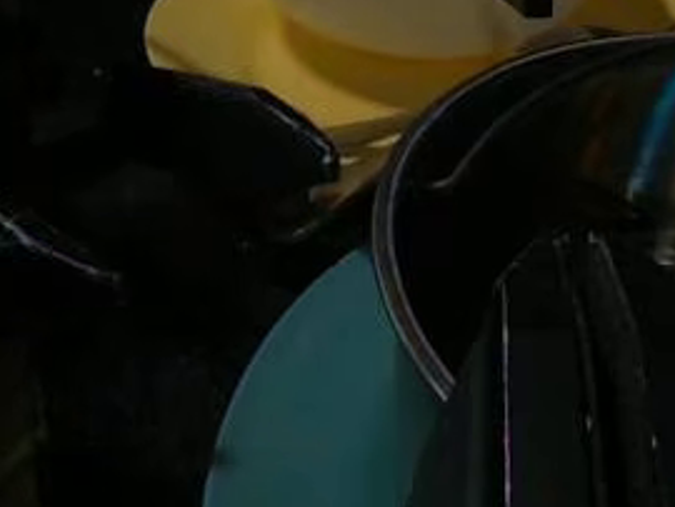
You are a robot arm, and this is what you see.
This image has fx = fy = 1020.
[request] Give an estimate of the distance between pixel <483, 395> and pixel <603, 61>. Answer in cm. Roughly is fine. Say it as you would aloud.
[reply] fifteen centimetres
[request] Kindly provide the distance between pixel <651, 181> and pixel <376, 108>. Answer in cm. Roughly is fine. Say it as you would aloud.
[reply] thirteen centimetres
[request] Where along the depth axis is pixel <471, 390>, counting from the camera (cm)? Roughly is fine. Say it as you would aloud.
[reply] eight centimetres
[request] Now determine: pixel <376, 108> or pixel <603, 61>, which is farther from the camera?
[reply] pixel <376, 108>
